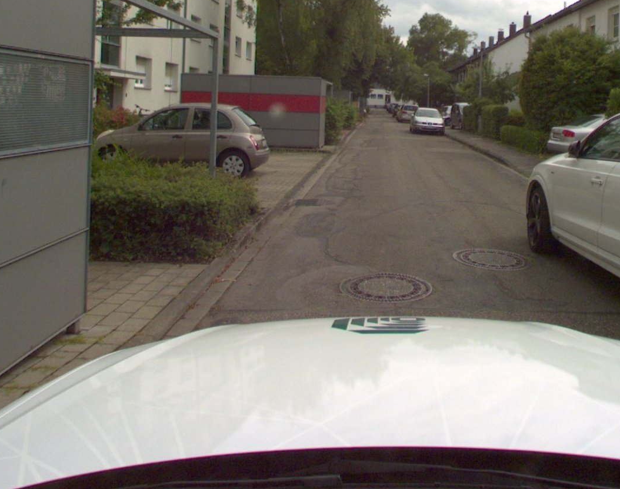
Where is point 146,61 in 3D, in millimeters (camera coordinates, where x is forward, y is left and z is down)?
(25117, 7183, -8011)

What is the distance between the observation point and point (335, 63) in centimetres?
3261

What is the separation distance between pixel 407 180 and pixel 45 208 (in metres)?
8.51

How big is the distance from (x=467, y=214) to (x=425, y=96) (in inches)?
2158

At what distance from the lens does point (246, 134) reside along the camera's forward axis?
1180 centimetres

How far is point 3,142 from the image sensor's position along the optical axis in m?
2.99

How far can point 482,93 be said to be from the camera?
2986 centimetres

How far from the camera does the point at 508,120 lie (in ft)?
78.0

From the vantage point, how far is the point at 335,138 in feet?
69.7

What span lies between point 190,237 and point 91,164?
6.41 ft

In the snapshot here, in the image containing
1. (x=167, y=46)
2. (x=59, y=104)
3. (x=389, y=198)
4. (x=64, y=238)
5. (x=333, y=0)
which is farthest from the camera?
(x=333, y=0)

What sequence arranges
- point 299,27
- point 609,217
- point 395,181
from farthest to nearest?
point 299,27 > point 395,181 > point 609,217

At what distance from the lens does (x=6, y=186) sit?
3.10 meters

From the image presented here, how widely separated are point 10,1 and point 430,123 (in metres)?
27.8

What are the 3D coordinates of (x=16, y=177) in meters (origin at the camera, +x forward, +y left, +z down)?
(3.18, 1.52, -0.37)

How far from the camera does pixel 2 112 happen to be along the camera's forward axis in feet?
9.75

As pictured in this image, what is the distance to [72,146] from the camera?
363cm

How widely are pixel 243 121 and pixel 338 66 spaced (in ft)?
70.3

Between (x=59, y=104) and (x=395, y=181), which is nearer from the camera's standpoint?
(x=59, y=104)

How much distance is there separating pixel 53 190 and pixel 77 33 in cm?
94

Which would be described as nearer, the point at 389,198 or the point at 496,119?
the point at 389,198

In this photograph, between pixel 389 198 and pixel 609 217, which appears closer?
pixel 609 217

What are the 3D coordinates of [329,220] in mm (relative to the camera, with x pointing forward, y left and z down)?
(7520, -289, -319)
